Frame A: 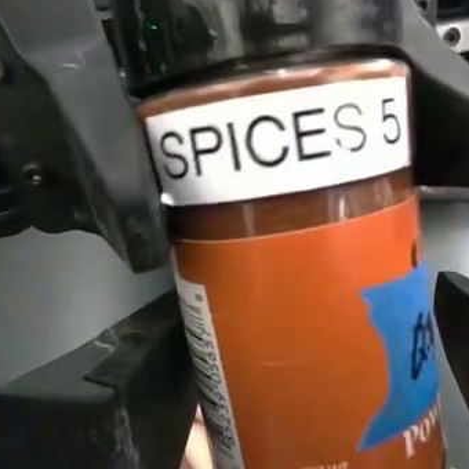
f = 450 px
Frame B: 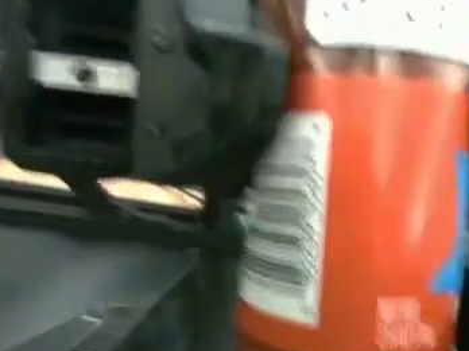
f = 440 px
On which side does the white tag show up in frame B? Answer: Right
